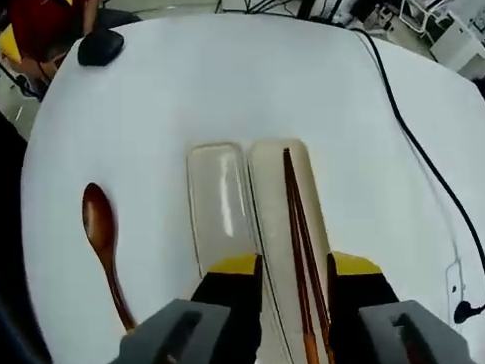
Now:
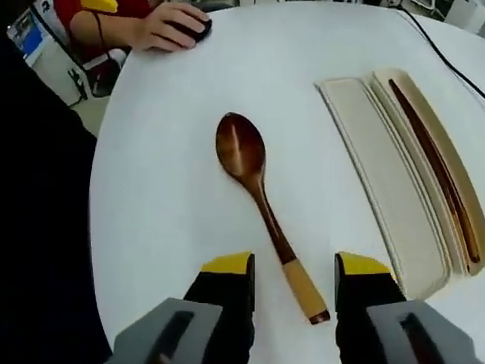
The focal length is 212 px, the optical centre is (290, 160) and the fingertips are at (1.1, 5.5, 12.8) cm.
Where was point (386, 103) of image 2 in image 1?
[255, 183]
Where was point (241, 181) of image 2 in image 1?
[97, 253]
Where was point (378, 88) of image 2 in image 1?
[253, 163]
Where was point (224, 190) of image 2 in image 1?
[88, 256]
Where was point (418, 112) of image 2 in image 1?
[302, 195]
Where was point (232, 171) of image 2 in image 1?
[91, 241]
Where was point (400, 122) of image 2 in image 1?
[265, 208]
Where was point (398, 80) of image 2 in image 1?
[294, 151]
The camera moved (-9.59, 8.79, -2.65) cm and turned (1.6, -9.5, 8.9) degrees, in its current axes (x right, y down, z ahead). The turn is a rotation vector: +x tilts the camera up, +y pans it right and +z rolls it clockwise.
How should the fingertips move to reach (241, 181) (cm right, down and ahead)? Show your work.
Match in image 1: (97, 253)
Lens distortion: too large to triangulate
Estimated depth ≈ 16.4 cm
Right of the camera = (x - centre x) · depth / focal length = (241 - 290) · 16.4 / 212 = -3.8 cm
Down from the camera = (y - centre y) · depth / focal length = (181 - 160) · 16.4 / 212 = 1.6 cm
Offset = (right, down, depth) - fingertips = (-3.8, 1.6, 16.4) - (1.1, 5.5, 12.8) = (-4.9, -3.9, 3.6) cm
Is that point where the fingertips would close? no
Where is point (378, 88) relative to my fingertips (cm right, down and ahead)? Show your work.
Match in image 1: (253, 163)
Lens distortion: too large to triangulate
Estimated depth ≈ 21.0 cm
Right of the camera ≈ 9.7 cm
Down from the camera ≈ -7.9 cm
Offset = (right, down, depth) - fingertips = (9.7, -7.9, 21.0) - (1.1, 5.5, 12.8) = (8.6, -13.4, 8.2) cm
Is that point where the fingertips would close? no
